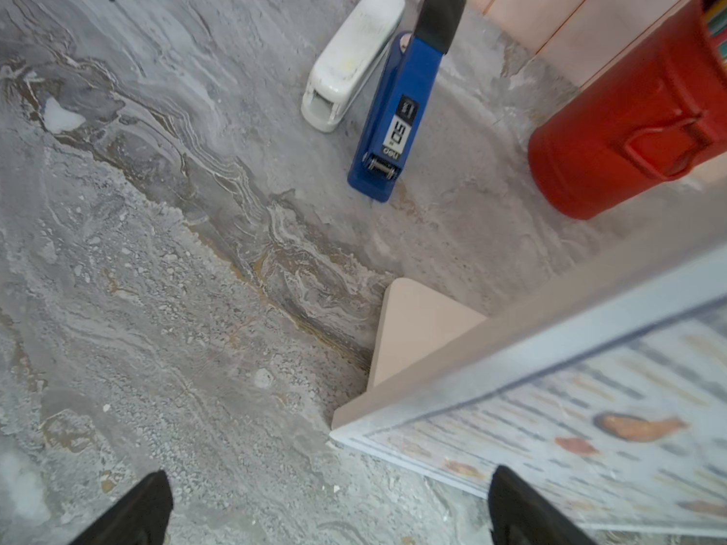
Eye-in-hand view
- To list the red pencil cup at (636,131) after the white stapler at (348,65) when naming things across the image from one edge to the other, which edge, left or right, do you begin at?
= left
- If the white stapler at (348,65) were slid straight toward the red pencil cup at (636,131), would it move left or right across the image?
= right
